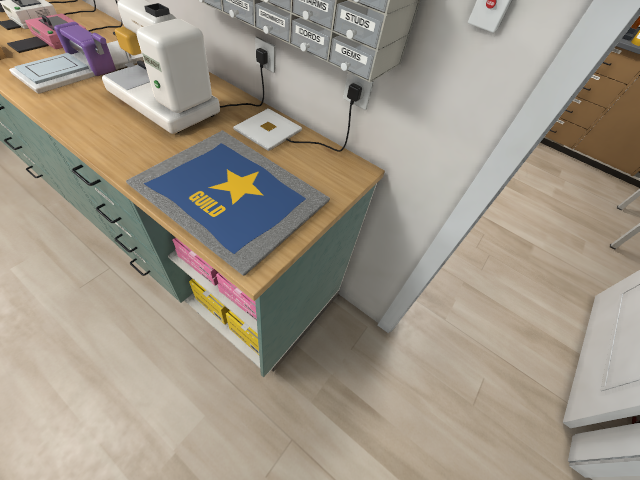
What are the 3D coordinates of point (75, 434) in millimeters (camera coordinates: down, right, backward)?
(735, -924, -1216)

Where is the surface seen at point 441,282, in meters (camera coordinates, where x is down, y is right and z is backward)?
(0.244, 0.699, -1.851)

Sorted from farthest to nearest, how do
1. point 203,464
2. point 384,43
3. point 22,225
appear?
point 22,225 > point 203,464 > point 384,43

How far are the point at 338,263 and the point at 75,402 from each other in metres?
1.181

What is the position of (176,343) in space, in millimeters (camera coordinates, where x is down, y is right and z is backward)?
(470, -652, -1463)

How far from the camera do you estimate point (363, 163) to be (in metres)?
1.049

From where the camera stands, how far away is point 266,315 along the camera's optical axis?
35.23 inches

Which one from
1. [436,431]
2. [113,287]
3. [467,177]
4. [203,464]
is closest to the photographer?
[467,177]

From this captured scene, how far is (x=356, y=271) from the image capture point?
1490 millimetres

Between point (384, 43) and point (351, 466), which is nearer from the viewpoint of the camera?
point (384, 43)

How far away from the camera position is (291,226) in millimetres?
834

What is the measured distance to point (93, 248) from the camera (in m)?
1.704

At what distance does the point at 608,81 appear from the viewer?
237.2 cm

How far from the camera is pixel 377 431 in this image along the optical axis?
134.8 cm

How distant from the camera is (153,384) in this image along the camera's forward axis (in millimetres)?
1351

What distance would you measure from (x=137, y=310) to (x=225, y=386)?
0.569 m

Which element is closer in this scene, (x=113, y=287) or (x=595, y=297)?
(x=113, y=287)

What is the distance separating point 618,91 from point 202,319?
324.0 centimetres

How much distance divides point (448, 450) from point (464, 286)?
851 millimetres

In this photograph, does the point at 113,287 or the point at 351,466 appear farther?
the point at 113,287

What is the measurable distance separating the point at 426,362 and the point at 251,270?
116.9 cm

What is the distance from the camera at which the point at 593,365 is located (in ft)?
4.990

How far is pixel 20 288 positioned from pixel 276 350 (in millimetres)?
1298
